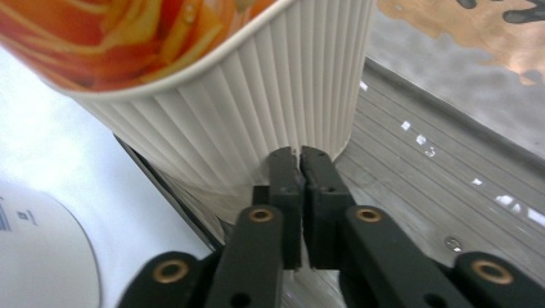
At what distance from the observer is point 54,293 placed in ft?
0.40

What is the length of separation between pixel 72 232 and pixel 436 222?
7.82 inches

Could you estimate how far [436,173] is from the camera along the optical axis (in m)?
0.16

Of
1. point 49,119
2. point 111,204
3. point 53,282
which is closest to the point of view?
point 53,282

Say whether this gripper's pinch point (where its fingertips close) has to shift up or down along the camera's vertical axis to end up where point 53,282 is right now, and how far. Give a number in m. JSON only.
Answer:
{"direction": "down", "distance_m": 0.051}

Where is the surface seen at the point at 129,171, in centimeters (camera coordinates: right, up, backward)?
(-9.3, -1.2, -18.1)

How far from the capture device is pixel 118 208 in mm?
171

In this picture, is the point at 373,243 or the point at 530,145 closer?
the point at 373,243

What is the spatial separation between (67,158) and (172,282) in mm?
185

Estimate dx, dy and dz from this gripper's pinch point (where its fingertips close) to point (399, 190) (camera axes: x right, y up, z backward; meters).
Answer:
(0.062, -0.014, -0.043)

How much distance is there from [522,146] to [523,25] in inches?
2.86

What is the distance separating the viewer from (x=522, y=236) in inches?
5.48

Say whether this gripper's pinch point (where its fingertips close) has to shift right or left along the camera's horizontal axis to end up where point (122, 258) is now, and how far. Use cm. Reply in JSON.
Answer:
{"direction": "left", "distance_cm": 9.4}

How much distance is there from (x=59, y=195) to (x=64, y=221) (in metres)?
0.03

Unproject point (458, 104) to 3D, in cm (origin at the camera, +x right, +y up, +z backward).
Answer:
(11.4, 3.0, -17.0)

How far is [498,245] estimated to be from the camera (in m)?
0.14

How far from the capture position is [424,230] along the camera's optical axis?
0.477ft

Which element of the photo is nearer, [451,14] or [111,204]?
[451,14]

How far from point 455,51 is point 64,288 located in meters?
0.23

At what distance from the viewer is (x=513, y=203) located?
0.480 ft

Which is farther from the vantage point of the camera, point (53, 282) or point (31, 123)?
point (31, 123)

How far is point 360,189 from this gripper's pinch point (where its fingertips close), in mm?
64

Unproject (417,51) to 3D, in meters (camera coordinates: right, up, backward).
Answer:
(0.087, 0.061, -0.166)

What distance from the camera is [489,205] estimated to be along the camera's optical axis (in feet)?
0.48

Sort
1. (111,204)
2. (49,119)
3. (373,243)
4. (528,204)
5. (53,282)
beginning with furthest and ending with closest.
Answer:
(49,119) → (111,204) → (528,204) → (53,282) → (373,243)

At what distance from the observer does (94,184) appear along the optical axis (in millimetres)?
180

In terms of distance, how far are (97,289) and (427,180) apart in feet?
0.62
